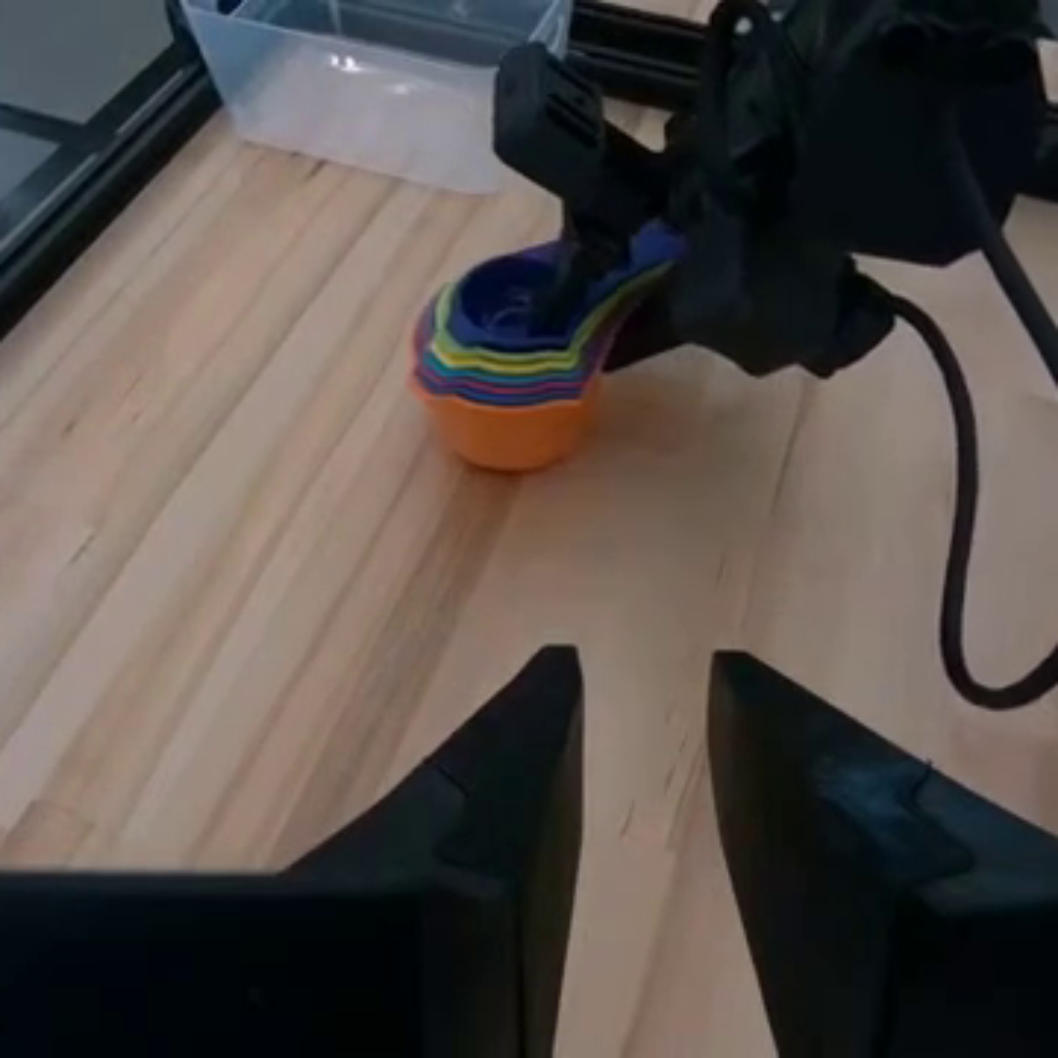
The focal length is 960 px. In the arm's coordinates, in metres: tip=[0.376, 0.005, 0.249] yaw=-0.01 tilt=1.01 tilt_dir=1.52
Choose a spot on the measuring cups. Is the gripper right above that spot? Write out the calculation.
Measuring cups: pixel (506, 371)
Spot straight below the gripper: below the image
Offset right in the image: about -0.029 m
Offset up in the image: about 0.237 m
Image right, in the arm's axes = (cos(yaw), sin(yaw)) = (cos(-0.01), sin(-0.01)) = (1.000, -0.010)
Image up, in the arm's axes = (-sin(yaw), cos(yaw)) = (0.010, 1.000)
Move = offset right * image right + offset up * image up = -0.029 * (1.000, -0.010) + 0.237 * (0.010, 1.000) = (-0.027, 0.237) m
Goal = tip + move = (0.376, 0.005) + (-0.027, 0.237) = (0.349, 0.242) m
Length of the move = sqrt((-0.027)^2 + 0.237^2) = 0.239 m
Lined up (within 0.02 m)? 0.239 >= 0.02, so no
